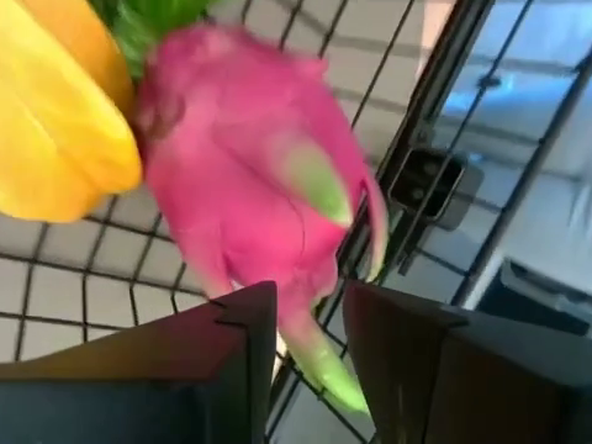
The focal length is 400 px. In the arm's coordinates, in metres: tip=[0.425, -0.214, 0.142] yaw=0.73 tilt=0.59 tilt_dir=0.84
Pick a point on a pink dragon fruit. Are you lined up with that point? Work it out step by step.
Pink dragon fruit: pixel (259, 178)
Where the gripper would land: (211, 238)
Error right in the image ≈ 0.012 m
Error up in the image ≈ 0.025 m
Image right, in the arm's axes = (cos(yaw), sin(yaw)) = (cos(0.73), sin(0.73)) = (0.745, 0.667)
Image up, in the arm's axes = (-sin(yaw), cos(yaw)) = (-0.667, 0.745)
Move = error right × image right + error up × image up = 0.012 × (0.745, 0.667) + 0.025 × (-0.667, 0.745) = (-0.008, 0.027) m
Goal = tip + move = (0.425, -0.214) + (-0.008, 0.027) = (0.417, -0.187) m
Distance to move = √((-0.008)² + 0.027²) = 0.028 m
Lined up (within 0.02 m)? 0.028 ≥ 0.02, so no
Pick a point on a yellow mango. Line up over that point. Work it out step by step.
Yellow mango: pixel (1, 73)
Where the gripper would land: (211, 238)
Error right in the image ≈ -0.061 m
Error up in the image ≈ 0.060 m
Image right, in the arm's axes = (cos(yaw), sin(yaw)) = (cos(0.73), sin(0.73)) = (0.745, 0.667)
Image up, in the arm's axes = (-sin(yaw), cos(yaw)) = (-0.667, 0.745)
Move = error right × image right + error up × image up = -0.061 × (0.745, 0.667) + 0.060 × (-0.667, 0.745) = (-0.085, 0.004) m
Goal = tip + move = (0.425, -0.214) + (-0.085, 0.004) = (0.340, -0.210) m
Distance to move = √((-0.085)² + 0.004²) = 0.085 m
Lined up to begin with (within 0.02 m)? 0.085 ≥ 0.02, so no
